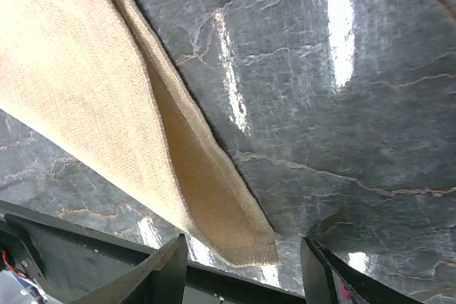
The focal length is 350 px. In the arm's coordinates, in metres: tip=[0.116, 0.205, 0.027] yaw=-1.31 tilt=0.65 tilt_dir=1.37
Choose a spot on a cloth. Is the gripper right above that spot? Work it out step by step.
Cloth: at (65, 54)
Spot straight below the gripper: (257, 230)
Gap right in the picture: about -0.118 m
Gap up in the picture: about 0.062 m
Picture right, in the arm's axes = (cos(yaw), sin(yaw)) = (cos(-1.31), sin(-1.31)) = (0.258, -0.966)
Picture up, in the arm's axes = (-sin(yaw), cos(yaw)) = (0.966, 0.258)
Move = gap right * picture right + gap up * picture up = -0.118 * (0.258, -0.966) + 0.062 * (0.966, 0.258) = (0.029, 0.130) m
Goal = tip + move = (0.116, 0.205) + (0.029, 0.130) = (0.145, 0.335) m
Distance to move = sqrt(0.029^2 + 0.130^2) = 0.133 m
Lined up (within 0.02 m)? 0.133 >= 0.02, so no
